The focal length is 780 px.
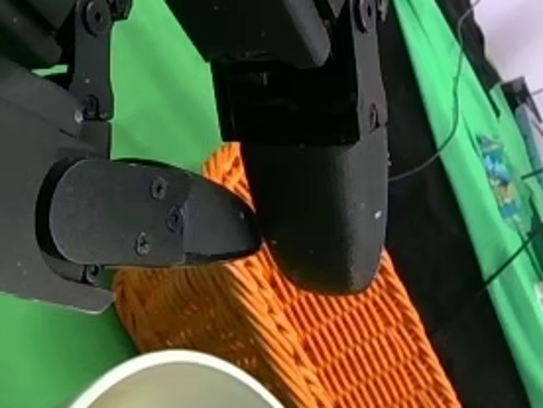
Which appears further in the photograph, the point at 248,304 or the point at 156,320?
the point at 156,320

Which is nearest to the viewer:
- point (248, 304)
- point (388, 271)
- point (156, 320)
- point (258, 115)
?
point (258, 115)

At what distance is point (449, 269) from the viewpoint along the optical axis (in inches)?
39.52

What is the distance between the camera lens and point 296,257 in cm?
15.1

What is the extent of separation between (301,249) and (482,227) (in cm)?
86.9

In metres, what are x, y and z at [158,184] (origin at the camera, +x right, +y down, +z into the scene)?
(-0.018, -0.003, 0.125)

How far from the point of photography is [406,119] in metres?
0.940

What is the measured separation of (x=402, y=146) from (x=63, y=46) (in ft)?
2.797

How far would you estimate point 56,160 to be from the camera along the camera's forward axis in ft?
0.342

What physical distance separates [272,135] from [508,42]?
1.873m

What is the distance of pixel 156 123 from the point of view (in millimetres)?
467

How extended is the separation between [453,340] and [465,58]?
43.0 centimetres

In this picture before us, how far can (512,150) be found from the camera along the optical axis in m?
1.372

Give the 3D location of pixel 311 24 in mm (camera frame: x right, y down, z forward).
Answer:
(6, -28, 121)

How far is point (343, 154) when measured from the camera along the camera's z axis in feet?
0.442

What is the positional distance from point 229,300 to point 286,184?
7.49 inches

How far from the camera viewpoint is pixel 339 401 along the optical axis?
0.510 m

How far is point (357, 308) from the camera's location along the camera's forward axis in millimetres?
507

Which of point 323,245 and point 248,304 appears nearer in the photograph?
point 323,245

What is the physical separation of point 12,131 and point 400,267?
948mm

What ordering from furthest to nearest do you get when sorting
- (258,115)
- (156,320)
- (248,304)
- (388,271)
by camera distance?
(388,271)
(156,320)
(248,304)
(258,115)

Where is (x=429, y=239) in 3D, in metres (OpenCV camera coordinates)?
(0.201, 0.043, 0.995)
